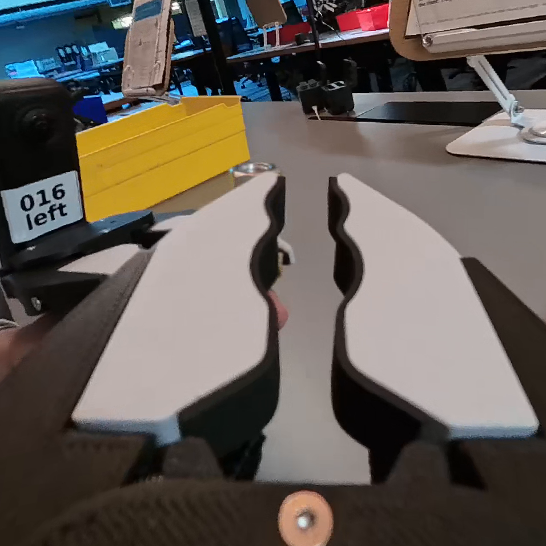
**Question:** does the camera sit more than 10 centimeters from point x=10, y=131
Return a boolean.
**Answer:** True

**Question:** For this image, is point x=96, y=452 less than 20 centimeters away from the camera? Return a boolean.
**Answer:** True

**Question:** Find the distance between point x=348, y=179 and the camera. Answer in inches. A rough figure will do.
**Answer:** Point x=348, y=179 sits about 5 inches away.

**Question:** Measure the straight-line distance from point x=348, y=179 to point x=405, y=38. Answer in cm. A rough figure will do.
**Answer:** Close to 46 centimeters.

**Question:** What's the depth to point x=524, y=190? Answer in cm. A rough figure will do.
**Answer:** Close to 41 centimeters.

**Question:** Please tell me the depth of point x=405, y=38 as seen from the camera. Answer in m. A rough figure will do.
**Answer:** That's 0.48 meters.

